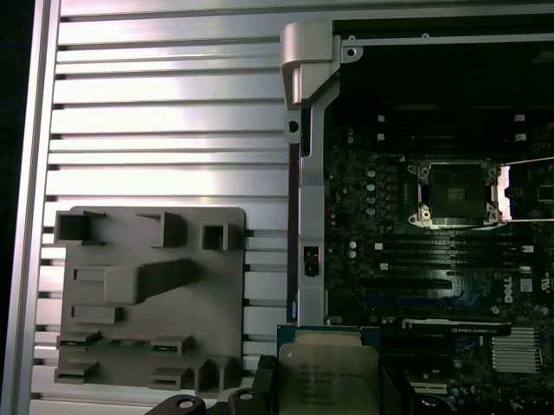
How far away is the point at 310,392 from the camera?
5.54 inches

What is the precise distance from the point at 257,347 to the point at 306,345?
25.3 centimetres

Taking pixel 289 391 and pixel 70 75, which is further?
pixel 70 75

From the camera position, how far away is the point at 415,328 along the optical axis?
0.971 ft

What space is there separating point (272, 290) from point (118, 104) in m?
0.30

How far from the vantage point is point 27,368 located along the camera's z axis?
40.7 centimetres

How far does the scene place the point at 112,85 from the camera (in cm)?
42.6

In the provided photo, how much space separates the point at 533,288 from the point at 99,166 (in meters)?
0.51

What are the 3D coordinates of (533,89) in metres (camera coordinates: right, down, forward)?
(0.233, -0.111, 0.306)

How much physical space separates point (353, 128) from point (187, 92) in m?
0.20

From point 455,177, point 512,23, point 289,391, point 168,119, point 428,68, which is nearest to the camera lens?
point 289,391

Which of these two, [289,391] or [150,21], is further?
[150,21]

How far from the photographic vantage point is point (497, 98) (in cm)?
33.1

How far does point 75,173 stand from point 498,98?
1.574 ft

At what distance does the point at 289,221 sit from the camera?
374 mm

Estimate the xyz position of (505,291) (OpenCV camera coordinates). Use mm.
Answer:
(236, 81, 348)

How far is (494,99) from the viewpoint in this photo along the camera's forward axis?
337 millimetres

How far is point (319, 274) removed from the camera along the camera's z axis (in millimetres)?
222

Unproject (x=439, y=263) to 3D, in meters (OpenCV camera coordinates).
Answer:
(0.170, 0.053, 0.355)

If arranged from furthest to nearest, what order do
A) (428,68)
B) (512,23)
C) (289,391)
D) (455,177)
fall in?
(455,177)
(428,68)
(512,23)
(289,391)

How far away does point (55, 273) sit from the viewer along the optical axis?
1.353ft

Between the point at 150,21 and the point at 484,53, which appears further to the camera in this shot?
the point at 150,21

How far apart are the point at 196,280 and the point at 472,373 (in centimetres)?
30.5
